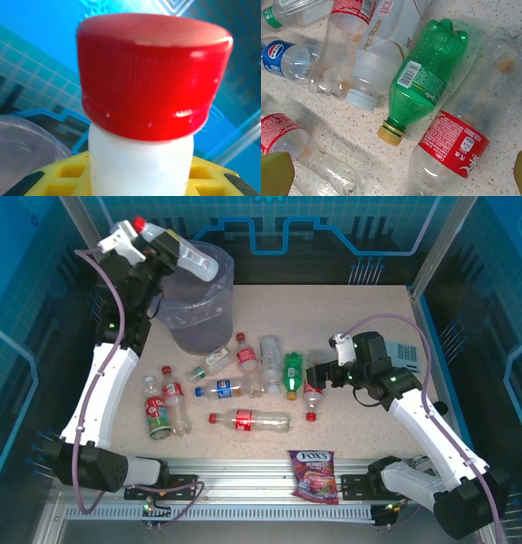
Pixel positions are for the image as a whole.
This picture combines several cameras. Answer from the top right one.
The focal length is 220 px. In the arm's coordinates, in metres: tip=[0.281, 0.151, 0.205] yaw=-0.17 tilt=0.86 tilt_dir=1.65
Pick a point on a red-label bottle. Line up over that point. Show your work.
Red-label bottle: pixel (456, 143)
Spot straight below the gripper: (442, 164)
Gap right in the image ~ 0.014 m
Gap up in the image ~ 0.019 m
Image right, in the arm's axes = (cos(yaw), sin(yaw)) = (cos(-0.17), sin(-0.17)) = (0.986, -0.169)
Image up, in the arm's axes = (-sin(yaw), cos(yaw)) = (0.169, 0.986)
Move = gap right * image right + gap up * image up = 0.014 * (0.986, -0.169) + 0.019 * (0.169, 0.986) = (0.017, 0.016) m
New position = tip + move = (0.281, 0.151) + (0.017, 0.016) = (0.298, 0.167) m
Length of the move = sqrt(0.017**2 + 0.016**2) = 0.023 m
Already lined up (within 0.02 m)? 0.023 >= 0.02, so no
